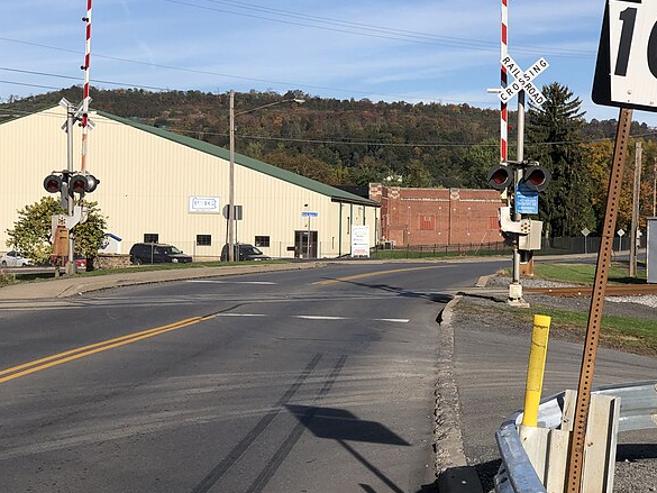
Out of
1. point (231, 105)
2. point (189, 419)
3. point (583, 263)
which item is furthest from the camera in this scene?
point (583, 263)

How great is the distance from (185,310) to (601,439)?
1660cm

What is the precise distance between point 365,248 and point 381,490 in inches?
2349

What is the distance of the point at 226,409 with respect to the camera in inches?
410

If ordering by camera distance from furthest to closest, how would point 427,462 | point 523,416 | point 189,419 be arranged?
point 189,419 > point 427,462 > point 523,416

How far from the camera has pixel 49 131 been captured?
2725 inches

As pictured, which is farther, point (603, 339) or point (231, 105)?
point (231, 105)

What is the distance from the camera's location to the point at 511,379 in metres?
12.8

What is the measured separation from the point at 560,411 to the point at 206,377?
6614 millimetres

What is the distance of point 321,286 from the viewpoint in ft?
105

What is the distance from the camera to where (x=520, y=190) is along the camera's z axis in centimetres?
2202

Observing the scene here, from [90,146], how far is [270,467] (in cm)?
6467

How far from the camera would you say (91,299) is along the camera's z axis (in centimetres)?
2548

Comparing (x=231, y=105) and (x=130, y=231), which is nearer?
(x=231, y=105)

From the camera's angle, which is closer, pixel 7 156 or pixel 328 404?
pixel 328 404

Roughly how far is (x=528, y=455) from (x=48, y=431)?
5204 millimetres

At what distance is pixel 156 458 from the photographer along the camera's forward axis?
26.9 feet

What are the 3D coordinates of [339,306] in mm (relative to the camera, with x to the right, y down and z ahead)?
(280, 1478, 24293)

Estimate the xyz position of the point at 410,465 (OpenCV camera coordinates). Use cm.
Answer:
(68, 183, 819)

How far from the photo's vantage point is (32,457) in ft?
26.7

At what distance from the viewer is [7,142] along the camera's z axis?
228 feet

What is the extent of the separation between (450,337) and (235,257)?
4115cm

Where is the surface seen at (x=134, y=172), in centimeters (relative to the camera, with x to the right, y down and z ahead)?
(-1401, -535, 7051)
